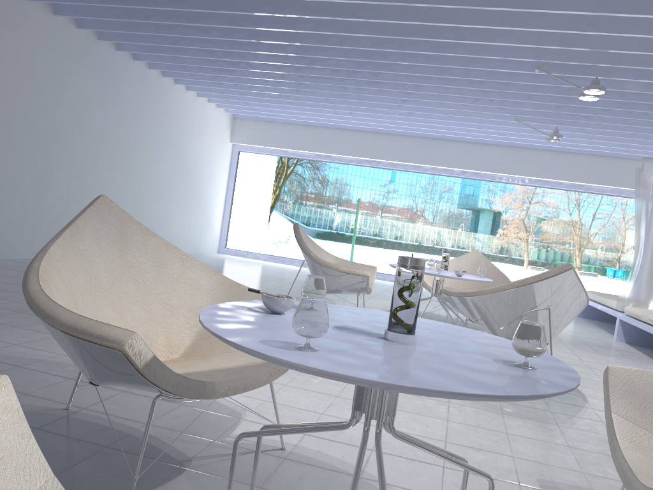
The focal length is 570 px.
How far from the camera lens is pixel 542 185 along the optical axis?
9.01 metres

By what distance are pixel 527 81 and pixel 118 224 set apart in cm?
480

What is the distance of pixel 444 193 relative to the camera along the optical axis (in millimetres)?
10967

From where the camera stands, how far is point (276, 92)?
7.67 m

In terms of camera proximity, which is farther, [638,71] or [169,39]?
[169,39]

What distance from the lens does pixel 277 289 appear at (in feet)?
20.5

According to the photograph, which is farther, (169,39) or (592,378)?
(169,39)

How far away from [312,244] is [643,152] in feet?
19.2

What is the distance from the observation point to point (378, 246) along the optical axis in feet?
37.0

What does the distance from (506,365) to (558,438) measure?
1568 millimetres

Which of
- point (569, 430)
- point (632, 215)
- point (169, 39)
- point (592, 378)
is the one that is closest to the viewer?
point (569, 430)

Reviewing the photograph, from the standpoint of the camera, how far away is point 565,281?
3.35 metres

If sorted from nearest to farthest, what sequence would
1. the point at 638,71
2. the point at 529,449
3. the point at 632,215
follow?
the point at 529,449
the point at 638,71
the point at 632,215

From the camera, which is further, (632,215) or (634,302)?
(632,215)

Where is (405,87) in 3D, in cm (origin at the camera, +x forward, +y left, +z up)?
(656, -92, 183)

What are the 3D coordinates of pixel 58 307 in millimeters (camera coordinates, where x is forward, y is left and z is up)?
(1342, 635, -149)

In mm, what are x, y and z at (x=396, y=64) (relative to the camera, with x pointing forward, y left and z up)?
(5888, -734, 1876)

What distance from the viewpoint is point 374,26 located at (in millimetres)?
4886

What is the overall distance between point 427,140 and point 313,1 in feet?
16.3

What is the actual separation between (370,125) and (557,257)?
4.40 metres

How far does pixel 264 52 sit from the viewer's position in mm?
5865

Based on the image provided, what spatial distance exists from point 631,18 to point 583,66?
3.47 feet

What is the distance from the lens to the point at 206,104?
9.02 m
